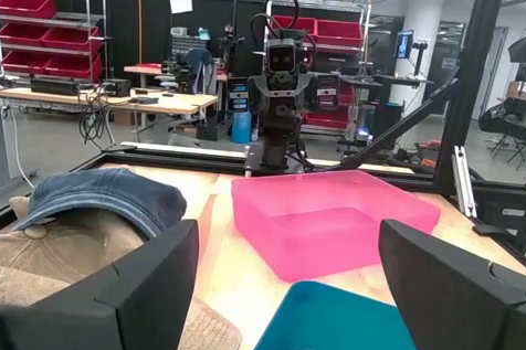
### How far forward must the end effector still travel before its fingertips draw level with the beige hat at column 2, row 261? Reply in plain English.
The approach depth from the fingertips to the beige hat at column 2, row 261 is about 13.6cm.

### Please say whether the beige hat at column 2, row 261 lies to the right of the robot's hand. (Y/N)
N

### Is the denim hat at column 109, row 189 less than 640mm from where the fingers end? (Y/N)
Y

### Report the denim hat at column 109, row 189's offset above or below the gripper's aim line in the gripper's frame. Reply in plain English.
In the gripper's own frame, the vertical correction needed to align with the denim hat at column 109, row 189 is 7.4cm down.

